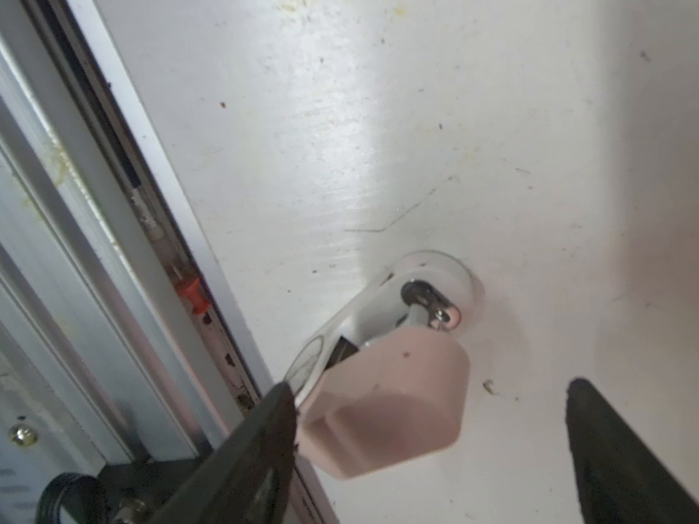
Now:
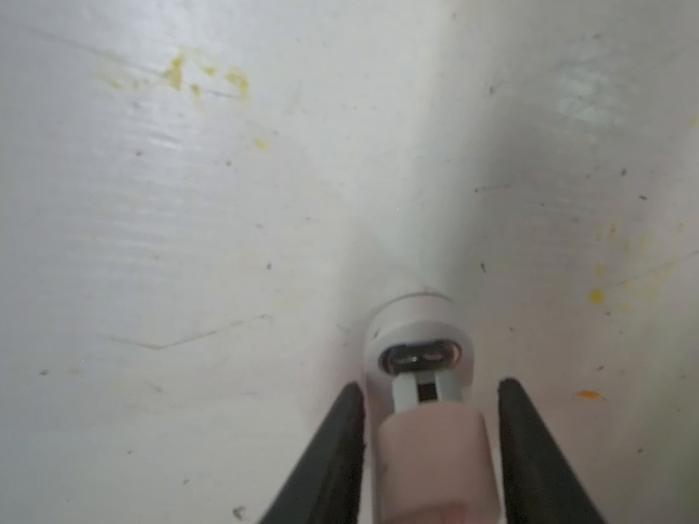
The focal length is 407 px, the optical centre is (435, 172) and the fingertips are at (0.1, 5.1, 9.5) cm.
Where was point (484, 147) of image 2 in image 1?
out of view
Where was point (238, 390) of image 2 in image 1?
[451, 258]
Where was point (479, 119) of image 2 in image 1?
out of view
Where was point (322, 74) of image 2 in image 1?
out of view
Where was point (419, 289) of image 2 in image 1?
[582, 105]
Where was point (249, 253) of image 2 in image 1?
[421, 119]
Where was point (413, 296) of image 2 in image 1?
[578, 114]
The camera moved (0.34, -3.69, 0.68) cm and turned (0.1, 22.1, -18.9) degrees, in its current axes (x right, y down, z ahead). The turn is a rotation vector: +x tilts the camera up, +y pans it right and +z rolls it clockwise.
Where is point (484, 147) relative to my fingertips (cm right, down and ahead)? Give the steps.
Same point in image 1: out of view, so can't triangulate
Estimated depth ≈ 8.9 cm
Right of the camera = (x - centre x) × depth / focal length = (484 - 435) × 8.9 / 407 = 1.1 cm
Down from the camera = (y - centre y) × depth / focal length = (147 - 172) × 8.9 / 407 = -0.5 cm
Offset = (right, down, depth) - fingertips = (1.1, -0.5, 8.9) - (0.1, 5.1, 9.5) = (1.0, -5.6, -0.6) cm
Between the fingers? no
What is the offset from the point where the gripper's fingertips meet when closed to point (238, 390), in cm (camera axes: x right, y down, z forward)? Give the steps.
Same point in image 1: (451, 258)
Lens distortion: small
Without the rotation = (451, 258) rotated by (-0.1, -22.1, 18.9) degrees = (259, 239)
Shift in y = 239 - 390 = -151 px
Pixels from centre = 239 - 172 = 67 px
Depth = (focal length × move down - pixels from centre × move ahead) / shift = (407 × (-3.69) - 67 × 0.68) / (-151) = (-1501.83 - 45.56) / (-151) = -1547.39 / (-151) = 10.2 cm
Right of the camera ≈ -5.0 cm
Down from the camera ≈ 5.1 cm
Offset = (right, down, depth) - fingertips = (-5.0, 5.1, 10.2) - (0.1, 5.1, 9.5) = (-5.1, 0.0, 0.7) cm
Between the fingers? no
